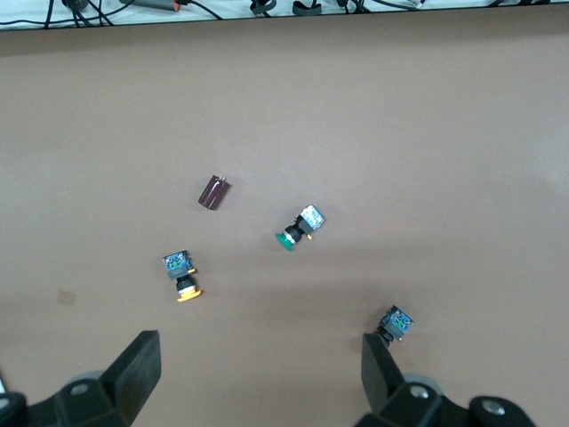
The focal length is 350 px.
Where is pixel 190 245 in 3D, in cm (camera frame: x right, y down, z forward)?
(-16.3, 5.3, 58.3)

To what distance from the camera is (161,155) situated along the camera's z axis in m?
0.579

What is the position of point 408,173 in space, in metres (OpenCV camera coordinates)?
(0.200, -0.067, 0.565)

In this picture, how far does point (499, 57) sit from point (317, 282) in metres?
0.472

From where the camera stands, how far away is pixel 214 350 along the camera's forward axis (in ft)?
1.931

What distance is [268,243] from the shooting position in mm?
578

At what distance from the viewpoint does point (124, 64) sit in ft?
1.890

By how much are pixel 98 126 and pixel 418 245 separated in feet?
1.886

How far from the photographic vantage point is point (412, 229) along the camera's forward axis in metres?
0.568

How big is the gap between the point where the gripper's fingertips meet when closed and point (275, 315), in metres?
0.433

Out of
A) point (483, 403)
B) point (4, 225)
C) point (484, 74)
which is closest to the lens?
point (483, 403)

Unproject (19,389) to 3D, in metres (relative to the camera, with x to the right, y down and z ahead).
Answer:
(-0.472, 0.307, 0.603)

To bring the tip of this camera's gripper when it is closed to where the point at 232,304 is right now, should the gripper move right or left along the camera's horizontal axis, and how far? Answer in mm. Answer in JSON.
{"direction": "left", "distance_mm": 81}

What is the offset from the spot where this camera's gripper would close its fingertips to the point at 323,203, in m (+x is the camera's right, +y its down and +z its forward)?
(0.071, -0.079, 0.408)

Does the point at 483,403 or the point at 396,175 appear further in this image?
the point at 396,175

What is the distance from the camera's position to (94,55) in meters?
0.578

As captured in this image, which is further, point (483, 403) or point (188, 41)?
point (188, 41)

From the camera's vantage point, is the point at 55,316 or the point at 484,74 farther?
the point at 55,316

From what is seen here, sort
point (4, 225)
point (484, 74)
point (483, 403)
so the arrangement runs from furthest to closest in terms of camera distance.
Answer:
point (4, 225) > point (484, 74) > point (483, 403)

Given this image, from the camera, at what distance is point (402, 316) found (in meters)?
0.549

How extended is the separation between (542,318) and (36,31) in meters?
0.979

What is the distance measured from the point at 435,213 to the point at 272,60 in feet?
1.213

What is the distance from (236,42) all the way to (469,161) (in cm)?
43.3

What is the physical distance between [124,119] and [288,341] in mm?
468

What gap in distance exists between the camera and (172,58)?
1.878 feet

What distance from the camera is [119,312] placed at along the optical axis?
0.592m

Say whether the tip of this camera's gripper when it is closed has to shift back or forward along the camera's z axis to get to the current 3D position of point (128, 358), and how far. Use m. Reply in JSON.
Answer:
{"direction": "back", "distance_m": 0.039}
